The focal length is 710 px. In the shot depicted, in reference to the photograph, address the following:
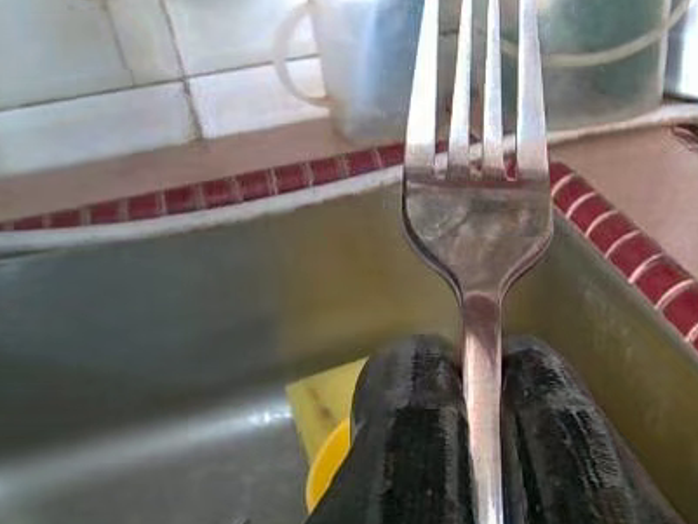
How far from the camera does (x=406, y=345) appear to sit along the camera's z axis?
0.101 meters

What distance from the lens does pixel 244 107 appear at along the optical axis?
0.440 metres

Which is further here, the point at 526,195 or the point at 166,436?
the point at 166,436

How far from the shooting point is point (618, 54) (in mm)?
335

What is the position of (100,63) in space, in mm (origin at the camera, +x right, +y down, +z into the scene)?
(-138, -110, 416)

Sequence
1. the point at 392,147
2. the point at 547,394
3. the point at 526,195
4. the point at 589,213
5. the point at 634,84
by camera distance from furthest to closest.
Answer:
the point at 392,147
the point at 634,84
the point at 589,213
the point at 526,195
the point at 547,394

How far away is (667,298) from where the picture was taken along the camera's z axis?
257 millimetres

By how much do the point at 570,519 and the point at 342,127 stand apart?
36.4cm

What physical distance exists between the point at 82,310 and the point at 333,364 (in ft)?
0.474

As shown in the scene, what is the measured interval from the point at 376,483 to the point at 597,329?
0.262 m

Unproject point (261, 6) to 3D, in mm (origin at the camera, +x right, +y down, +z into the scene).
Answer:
(-48, -145, 416)

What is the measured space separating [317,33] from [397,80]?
50 mm

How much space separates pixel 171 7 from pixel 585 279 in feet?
0.890

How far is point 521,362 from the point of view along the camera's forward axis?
0.087 m

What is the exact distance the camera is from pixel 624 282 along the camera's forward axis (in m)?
0.278

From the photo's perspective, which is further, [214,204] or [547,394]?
[214,204]

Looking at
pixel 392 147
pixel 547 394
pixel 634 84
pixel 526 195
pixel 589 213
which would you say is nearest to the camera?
pixel 547 394

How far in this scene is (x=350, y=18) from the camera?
0.368 metres

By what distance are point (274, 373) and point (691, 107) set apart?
283 millimetres

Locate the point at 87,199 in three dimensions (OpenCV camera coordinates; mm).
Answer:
(-139, -33, 395)

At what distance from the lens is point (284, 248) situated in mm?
383

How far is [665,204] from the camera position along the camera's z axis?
12.13 inches

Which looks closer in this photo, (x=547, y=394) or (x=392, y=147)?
(x=547, y=394)
